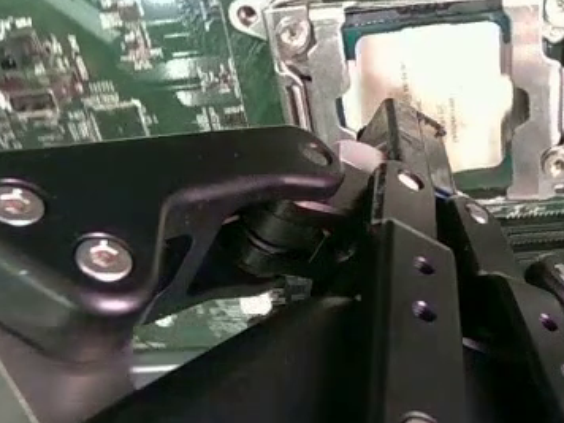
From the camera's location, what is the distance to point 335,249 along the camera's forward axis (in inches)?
4.52

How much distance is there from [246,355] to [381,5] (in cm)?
11.5

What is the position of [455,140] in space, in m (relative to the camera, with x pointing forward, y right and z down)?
(0.172, 0.049, -0.020)

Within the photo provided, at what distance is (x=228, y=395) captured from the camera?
0.068 metres

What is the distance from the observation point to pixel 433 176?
13.9cm

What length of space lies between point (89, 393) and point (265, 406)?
1.9cm

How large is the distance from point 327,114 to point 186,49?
0.144 feet

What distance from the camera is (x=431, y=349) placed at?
0.076 m

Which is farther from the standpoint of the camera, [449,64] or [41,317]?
[449,64]

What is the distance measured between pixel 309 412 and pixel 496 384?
0.103 ft

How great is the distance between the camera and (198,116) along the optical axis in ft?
0.623

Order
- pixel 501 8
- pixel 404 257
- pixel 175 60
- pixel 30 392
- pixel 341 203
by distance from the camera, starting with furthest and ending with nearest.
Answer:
pixel 175 60 → pixel 501 8 → pixel 341 203 → pixel 404 257 → pixel 30 392

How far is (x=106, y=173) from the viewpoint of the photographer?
0.085 m

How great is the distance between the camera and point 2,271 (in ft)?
0.223

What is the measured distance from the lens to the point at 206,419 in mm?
64

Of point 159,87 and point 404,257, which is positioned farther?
point 159,87

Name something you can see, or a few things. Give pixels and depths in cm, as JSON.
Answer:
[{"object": "cpu", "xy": [449, 70], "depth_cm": 16.2}]

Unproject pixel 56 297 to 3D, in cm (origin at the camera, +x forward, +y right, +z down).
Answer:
(6.7, -2.3, 0.9)
